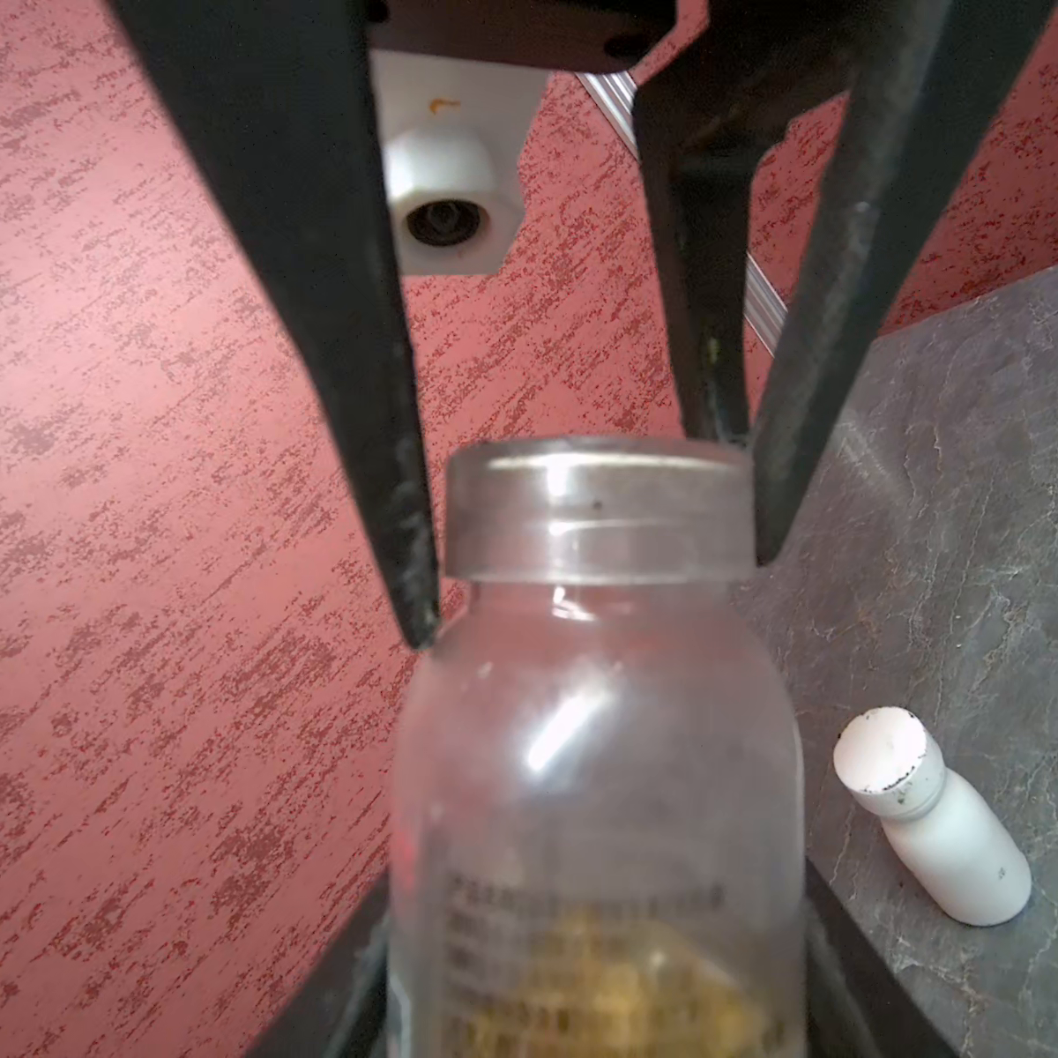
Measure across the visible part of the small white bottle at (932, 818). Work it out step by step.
Physical span ≈ 3.2 cm
Edge pixels: (894, 848), (973, 787)
Apparent span = sqrt((973 - 894)^2 + (848 - 787)^2) = 100 px
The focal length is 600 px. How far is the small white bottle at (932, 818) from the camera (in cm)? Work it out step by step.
Distance from the camera = focal length * physical span / apparent span = 600 * 3.2 / 100 = 19.2 cm
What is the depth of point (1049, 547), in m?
0.299
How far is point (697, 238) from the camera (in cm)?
10.1
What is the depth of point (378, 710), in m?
0.531
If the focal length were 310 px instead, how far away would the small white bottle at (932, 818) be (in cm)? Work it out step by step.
Distance from the camera = focal length * physical span / apparent span = 310 * 3.2 / 100 = 9.9 cm
